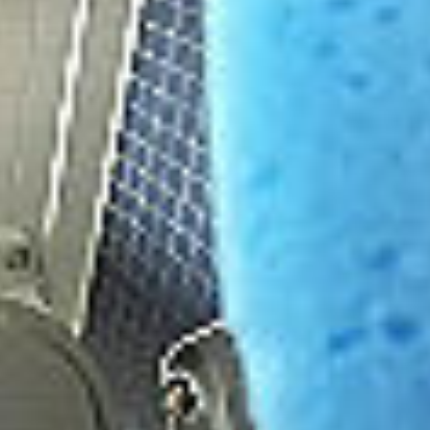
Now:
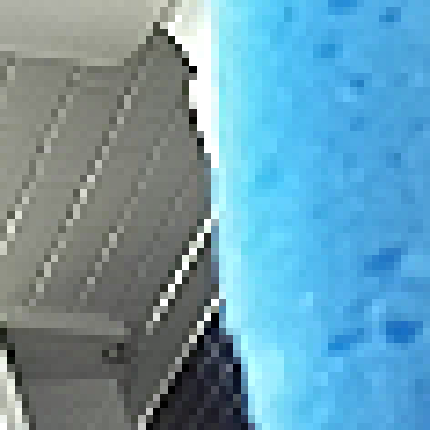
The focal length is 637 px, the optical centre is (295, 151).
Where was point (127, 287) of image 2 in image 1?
[11, 192]
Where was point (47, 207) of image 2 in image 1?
out of view
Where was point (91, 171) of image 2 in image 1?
out of view
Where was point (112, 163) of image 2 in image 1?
out of view
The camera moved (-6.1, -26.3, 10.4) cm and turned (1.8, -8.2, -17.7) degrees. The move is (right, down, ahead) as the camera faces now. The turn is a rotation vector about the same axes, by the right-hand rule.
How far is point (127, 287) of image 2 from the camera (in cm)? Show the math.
In image 1: (11, 192)
Lens distortion: small
Without the rotation = (11, 192) rotated by (-1.8, 8.2, 17.7) degrees = (111, 139)
Shift in y = 139 - 287 = -148 px
Pixels from centre = 139 - 151 = -12 px
Depth = (focal length * move down - pixels from centre * move ahead) / shift = (637 * (-26.3) - (-12) * 10.4) / (-148) = (-16753.1 - (-124.8)) / (-148) = -16628.3 / (-148) = 112.4 cm
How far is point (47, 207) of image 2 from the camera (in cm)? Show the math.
In image 1: out of view, so can't triangulate
Depth: about 93.7 cm
